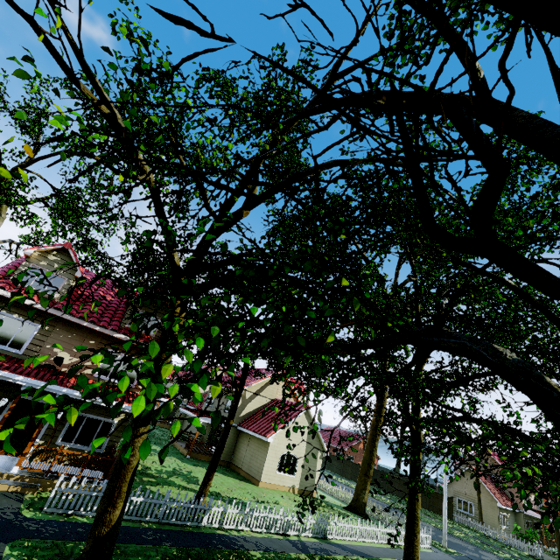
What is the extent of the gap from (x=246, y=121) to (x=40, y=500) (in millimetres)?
14687

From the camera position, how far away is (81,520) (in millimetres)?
9602

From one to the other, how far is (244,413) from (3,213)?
3233 centimetres

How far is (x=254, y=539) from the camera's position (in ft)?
40.4

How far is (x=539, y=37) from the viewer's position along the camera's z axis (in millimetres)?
6043

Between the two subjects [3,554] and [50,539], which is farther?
[50,539]

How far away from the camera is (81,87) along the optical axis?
17.7 ft

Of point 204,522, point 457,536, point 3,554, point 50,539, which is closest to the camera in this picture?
point 3,554

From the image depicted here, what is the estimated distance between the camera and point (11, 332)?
40.8ft

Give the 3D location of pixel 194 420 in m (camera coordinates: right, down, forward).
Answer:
(-0.82, 1.34, 2.68)

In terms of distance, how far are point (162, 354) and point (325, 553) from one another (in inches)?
494

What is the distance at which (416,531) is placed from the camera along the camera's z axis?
14.7m

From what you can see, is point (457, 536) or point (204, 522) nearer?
point (204, 522)

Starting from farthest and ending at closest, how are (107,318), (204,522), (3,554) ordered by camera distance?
(107,318) → (204,522) → (3,554)

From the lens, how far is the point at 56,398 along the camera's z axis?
232 centimetres

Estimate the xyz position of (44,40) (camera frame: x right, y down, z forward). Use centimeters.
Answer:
(-382, -388, 454)

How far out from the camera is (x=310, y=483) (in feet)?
77.9

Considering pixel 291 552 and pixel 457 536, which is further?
pixel 457 536

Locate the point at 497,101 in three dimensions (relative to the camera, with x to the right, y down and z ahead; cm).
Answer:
(325, -268, 419)

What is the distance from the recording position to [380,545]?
55.4 ft

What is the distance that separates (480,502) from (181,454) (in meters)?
36.2

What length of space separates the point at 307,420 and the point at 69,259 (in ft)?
71.4

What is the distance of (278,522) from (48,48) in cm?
1867
